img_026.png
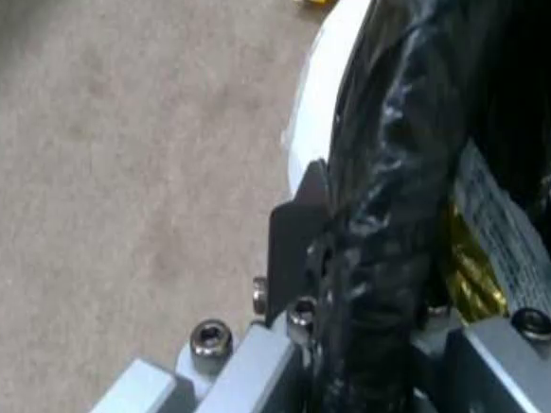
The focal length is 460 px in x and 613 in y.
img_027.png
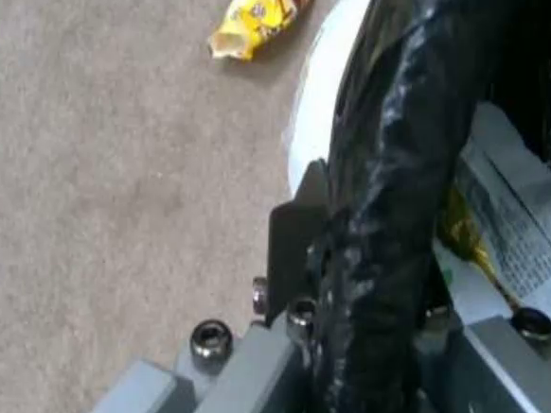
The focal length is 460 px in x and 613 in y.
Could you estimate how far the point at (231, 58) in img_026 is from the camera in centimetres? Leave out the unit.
56.5
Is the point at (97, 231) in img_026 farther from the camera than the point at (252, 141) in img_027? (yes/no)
yes
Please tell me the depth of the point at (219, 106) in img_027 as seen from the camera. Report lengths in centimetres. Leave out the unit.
44.8
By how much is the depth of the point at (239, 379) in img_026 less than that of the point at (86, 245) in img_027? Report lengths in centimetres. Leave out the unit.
33.6
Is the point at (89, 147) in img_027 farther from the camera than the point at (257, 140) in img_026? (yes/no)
no
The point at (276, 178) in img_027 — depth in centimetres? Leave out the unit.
42.0
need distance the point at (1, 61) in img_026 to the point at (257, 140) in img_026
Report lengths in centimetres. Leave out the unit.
35.3
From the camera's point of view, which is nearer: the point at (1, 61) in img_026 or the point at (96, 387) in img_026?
point at (96, 387) in img_026
